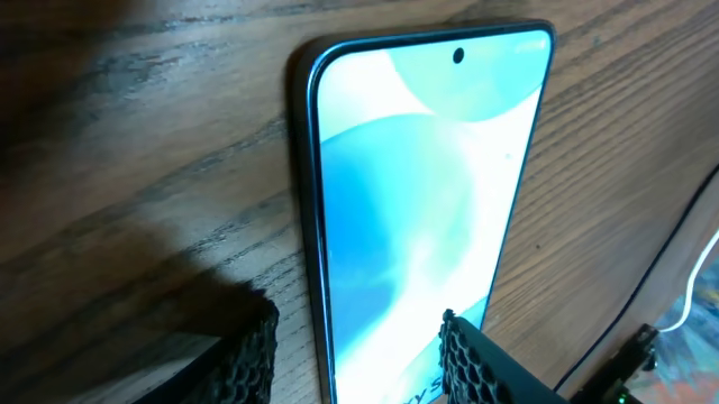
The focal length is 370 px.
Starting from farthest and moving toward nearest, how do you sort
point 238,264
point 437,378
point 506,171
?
1. point 437,378
2. point 506,171
3. point 238,264

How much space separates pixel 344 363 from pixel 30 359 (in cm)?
7.4

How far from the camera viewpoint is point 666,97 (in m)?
0.187

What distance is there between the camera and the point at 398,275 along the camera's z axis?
104 millimetres

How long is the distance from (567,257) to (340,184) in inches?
7.34

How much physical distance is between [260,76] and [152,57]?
0.018 meters

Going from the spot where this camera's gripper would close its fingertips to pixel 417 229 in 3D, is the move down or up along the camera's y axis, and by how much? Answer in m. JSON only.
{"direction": "up", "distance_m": 0.026}

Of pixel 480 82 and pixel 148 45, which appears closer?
pixel 148 45

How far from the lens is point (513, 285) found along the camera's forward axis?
0.602 ft

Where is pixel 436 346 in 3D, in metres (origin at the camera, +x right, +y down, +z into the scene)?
(0.029, 0.056, 0.142)

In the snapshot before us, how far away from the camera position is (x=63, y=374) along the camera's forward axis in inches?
2.80

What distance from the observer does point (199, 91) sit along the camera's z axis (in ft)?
0.205

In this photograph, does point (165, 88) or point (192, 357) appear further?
point (192, 357)

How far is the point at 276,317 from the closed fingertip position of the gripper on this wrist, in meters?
0.021

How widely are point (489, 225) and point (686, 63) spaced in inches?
6.13

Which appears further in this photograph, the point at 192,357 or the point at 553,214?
the point at 553,214

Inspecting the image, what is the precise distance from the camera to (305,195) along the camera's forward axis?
8.0 centimetres

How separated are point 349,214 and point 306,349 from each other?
53 mm

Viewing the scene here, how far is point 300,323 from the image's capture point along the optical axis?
0.104m

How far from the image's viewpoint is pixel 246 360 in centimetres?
8.0

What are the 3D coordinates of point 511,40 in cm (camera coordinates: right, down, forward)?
(3.6, -3.8, 8.6)

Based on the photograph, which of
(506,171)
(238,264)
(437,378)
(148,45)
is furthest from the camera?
(437,378)

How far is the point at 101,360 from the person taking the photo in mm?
74

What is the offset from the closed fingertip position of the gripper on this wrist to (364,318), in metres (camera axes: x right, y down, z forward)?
(0.002, 0.000, 0.010)

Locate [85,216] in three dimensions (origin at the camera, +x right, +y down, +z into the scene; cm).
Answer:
(-4.6, 0.2, 6.1)

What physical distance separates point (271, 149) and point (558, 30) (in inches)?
3.79

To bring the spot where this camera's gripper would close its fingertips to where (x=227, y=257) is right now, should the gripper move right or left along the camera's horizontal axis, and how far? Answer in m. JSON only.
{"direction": "left", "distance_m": 0.028}
